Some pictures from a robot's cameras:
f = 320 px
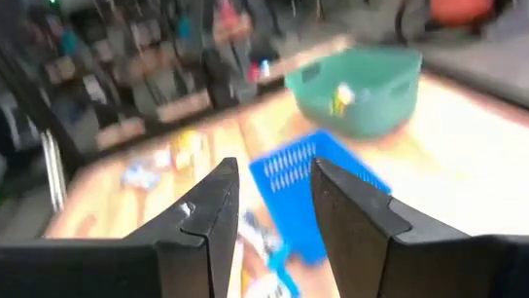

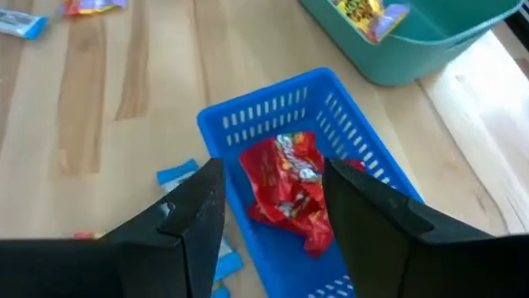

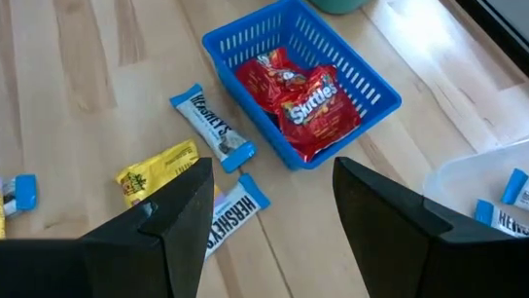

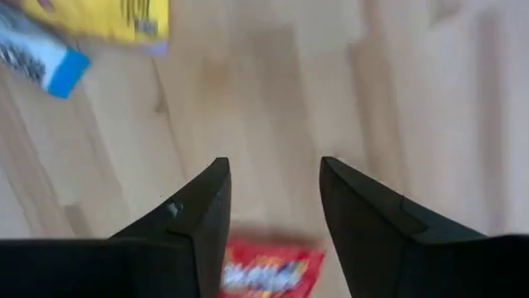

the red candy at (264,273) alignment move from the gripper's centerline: left: 2 mm, down: 121 mm
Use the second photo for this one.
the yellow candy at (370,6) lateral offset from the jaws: right: 115 mm
